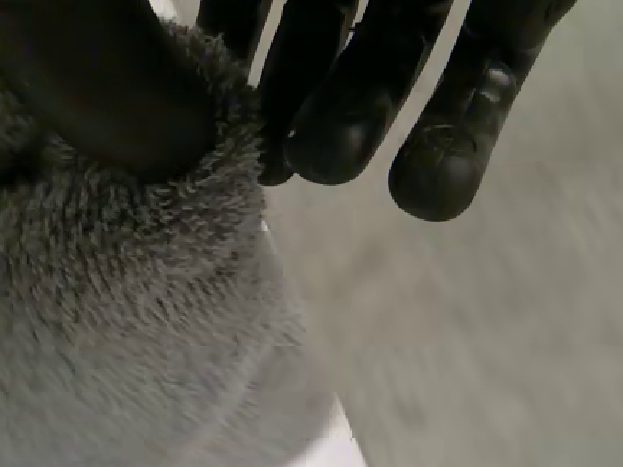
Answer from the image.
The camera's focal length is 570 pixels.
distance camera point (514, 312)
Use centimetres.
63.5

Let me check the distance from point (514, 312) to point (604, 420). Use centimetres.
13.2

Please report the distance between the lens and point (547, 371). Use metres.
0.617

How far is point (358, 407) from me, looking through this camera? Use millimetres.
674

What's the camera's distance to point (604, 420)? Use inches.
23.4

